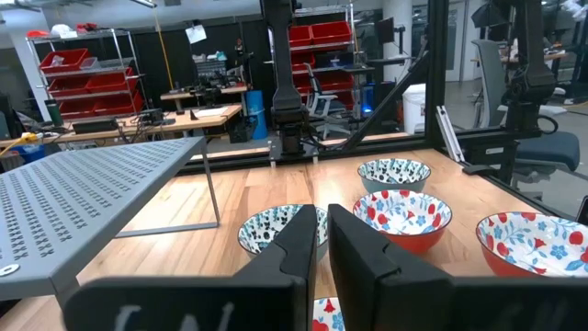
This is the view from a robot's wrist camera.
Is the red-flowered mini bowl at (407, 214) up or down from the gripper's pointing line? down
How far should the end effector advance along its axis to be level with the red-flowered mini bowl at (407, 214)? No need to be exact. 28 cm
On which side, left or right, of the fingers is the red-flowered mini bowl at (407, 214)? right
